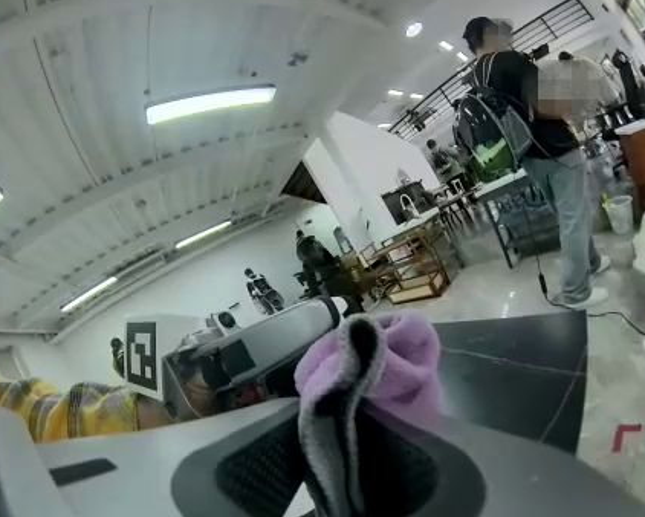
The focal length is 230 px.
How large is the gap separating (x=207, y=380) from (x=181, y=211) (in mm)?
4486

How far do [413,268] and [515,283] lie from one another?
1.42m

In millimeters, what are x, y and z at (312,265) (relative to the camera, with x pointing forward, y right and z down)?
(1763, -76, 52)

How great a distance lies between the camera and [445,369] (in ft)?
0.86

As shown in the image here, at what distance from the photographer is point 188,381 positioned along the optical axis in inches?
5.04

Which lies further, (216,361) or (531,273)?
(531,273)

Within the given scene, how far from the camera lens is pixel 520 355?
0.647ft

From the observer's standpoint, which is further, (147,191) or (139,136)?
(147,191)

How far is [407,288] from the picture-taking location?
2.58 m

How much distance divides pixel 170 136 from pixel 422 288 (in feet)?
10.59

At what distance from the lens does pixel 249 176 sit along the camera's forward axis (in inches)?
164.18

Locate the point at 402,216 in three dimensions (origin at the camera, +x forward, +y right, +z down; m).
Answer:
(3.306, 1.180, -0.637)

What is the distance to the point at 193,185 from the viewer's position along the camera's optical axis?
3.34 metres

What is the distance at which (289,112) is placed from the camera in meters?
3.03

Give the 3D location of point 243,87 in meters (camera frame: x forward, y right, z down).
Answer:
(1.808, -0.704, -1.535)

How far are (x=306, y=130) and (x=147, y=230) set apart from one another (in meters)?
3.15

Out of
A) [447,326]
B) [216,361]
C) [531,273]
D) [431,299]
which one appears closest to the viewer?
[216,361]

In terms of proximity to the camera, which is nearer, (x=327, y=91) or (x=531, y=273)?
(x=531, y=273)

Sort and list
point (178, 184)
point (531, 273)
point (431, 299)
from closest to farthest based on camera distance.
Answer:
point (531, 273) < point (431, 299) < point (178, 184)

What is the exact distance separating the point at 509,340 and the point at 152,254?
550.4cm

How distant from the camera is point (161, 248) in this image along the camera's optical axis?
4.32 metres

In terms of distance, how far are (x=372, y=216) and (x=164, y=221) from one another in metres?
3.53

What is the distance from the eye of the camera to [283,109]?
2898 mm
